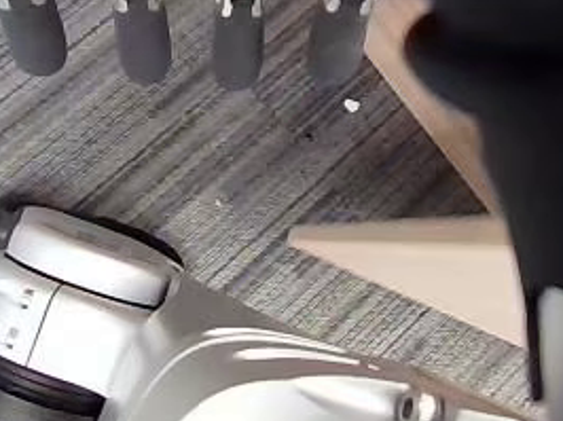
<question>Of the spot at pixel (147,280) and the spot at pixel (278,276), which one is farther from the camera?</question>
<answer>The spot at pixel (278,276) is further away.</answer>
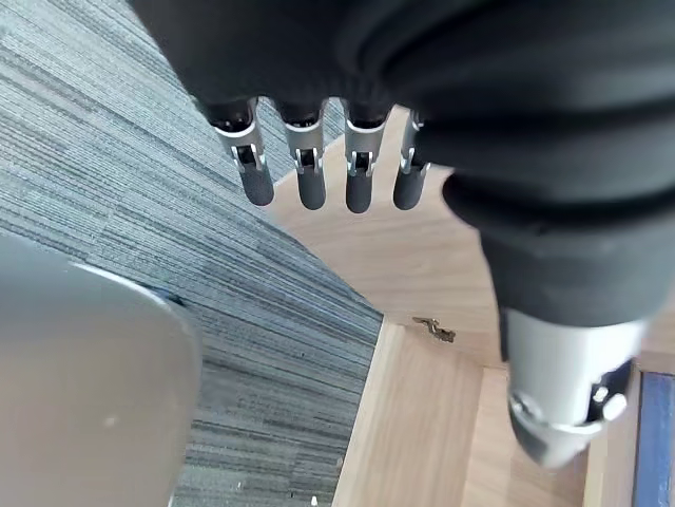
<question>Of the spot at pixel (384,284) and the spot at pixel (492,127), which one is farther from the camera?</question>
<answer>The spot at pixel (384,284) is further away.</answer>
